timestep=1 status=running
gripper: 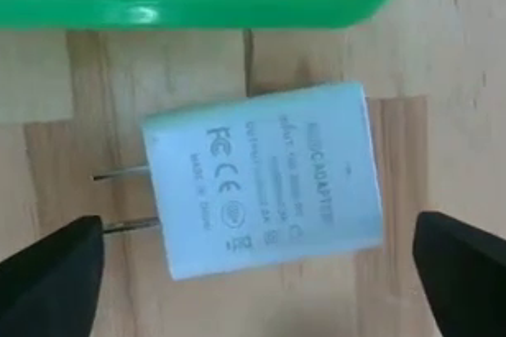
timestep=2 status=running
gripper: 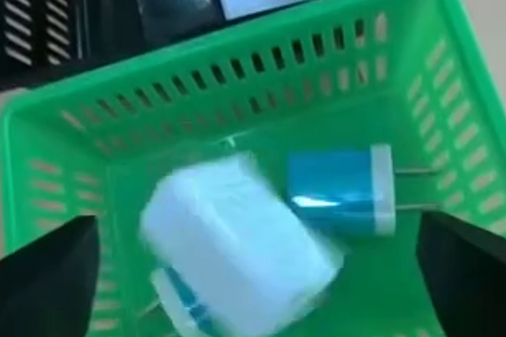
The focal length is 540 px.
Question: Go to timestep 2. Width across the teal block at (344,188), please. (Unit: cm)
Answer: 3.4 centimeters.

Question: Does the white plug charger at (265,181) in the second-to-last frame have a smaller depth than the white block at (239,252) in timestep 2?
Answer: Yep.

